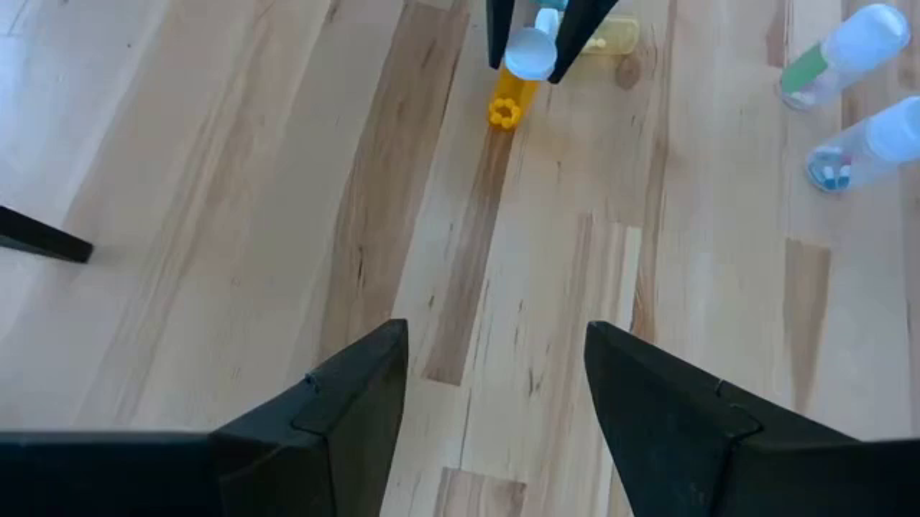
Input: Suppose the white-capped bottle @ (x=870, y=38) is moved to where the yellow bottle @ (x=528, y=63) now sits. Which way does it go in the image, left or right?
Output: left
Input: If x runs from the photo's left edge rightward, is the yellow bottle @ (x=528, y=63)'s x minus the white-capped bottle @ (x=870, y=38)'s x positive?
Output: no
